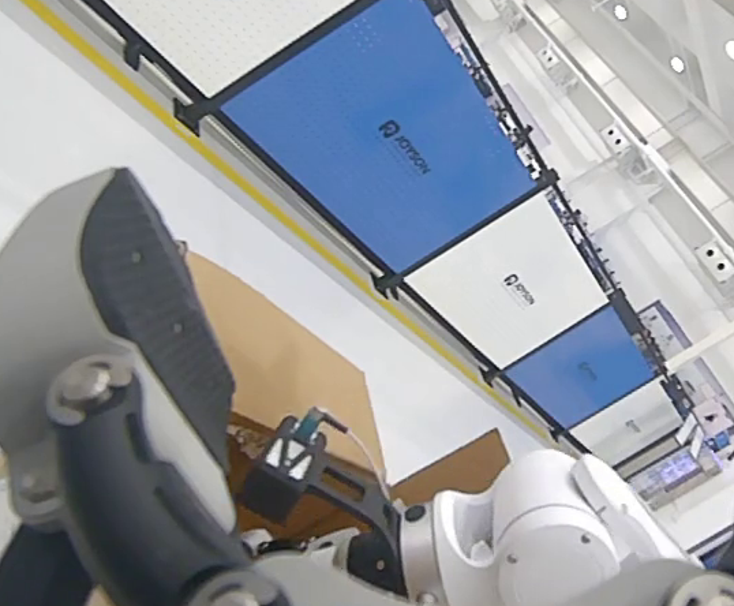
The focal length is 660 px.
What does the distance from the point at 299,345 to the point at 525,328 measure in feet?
13.235

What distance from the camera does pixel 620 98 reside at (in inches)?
335.96

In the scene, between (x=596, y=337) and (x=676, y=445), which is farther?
(x=676, y=445)

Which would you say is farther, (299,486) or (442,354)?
(442,354)

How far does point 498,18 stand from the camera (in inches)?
347.86

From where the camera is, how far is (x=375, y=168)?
3.150 meters

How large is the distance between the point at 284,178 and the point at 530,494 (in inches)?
109.56

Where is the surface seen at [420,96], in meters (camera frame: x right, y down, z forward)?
(0.236, -0.931, 2.865)

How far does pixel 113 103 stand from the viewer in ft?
7.526

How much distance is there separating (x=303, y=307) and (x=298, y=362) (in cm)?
217.6

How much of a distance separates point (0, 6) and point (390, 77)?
4.708 feet

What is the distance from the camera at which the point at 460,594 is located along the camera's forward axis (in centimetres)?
43.6

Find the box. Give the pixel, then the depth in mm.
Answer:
(299,369), 607 mm

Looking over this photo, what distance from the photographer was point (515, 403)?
5.228 meters

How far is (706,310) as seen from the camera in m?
7.720

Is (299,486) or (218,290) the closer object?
(299,486)

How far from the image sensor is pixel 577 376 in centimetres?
515.8

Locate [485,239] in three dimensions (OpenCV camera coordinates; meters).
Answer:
(0.676, -0.357, 3.705)
